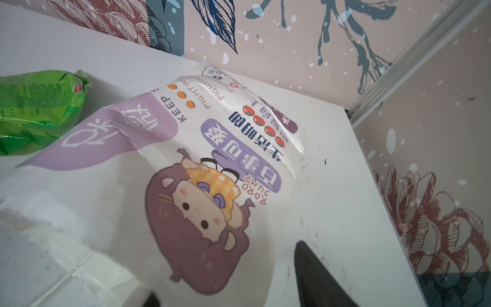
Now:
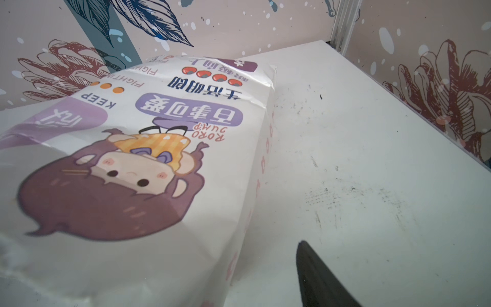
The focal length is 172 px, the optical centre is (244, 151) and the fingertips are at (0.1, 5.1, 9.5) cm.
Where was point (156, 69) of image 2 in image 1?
[223, 95]
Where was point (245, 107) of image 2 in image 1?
[284, 173]
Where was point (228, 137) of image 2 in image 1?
[269, 203]
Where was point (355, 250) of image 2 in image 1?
out of view
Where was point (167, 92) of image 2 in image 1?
[227, 125]
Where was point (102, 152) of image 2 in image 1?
[179, 178]
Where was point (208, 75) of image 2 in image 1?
[262, 124]
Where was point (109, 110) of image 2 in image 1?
[180, 124]
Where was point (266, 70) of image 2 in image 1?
[302, 136]
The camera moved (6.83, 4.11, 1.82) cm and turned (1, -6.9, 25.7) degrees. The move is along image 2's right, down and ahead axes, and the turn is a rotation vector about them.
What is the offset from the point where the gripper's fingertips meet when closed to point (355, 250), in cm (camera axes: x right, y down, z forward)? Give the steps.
Match in image 1: out of view, so can't triangulate
Estimated depth ≈ 19.9 cm
Right of the camera ≈ 12.9 cm
Down from the camera ≈ 10.7 cm
From the fingertips = (right, down, depth) - fingertips = (12.9, 10.7, 19.9) - (0.1, 5.1, 9.5) = (12.8, 5.6, 10.4) cm
Between the fingers? no
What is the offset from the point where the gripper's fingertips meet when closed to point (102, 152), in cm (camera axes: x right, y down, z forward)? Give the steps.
Match in image 1: (179, 178)
Lens distortion: small
Corrected for the turn = (179, 178) rotated by (-1, 6.9, -25.7) degrees = (219, 200)
Shift in x = 219 - 102 = 117 px
Pixels from centre = 219 - 244 = -25 px
Depth = (focal length · move right - pixels from centre · move ahead) / shift = (172 · 6.83 - (-25) · 1.82) / 117 = (1174.76 - (-45.5)) / 117 = 1220.26 / 117 = 10.4 cm
Right of the camera = (x - centre x) · depth / focal length = (102 - 244) · 10.4 / 172 = -8.6 cm
Down from the camera = (y - centre y) · depth / focal length = (152 - 151) · 10.4 / 172 = 0.1 cm
From the fingertips = (right, down, depth) - fingertips = (-8.6, 0.1, 10.4) - (0.1, 5.1, 9.5) = (-8.7, -5.0, 0.9) cm
Between the fingers? no
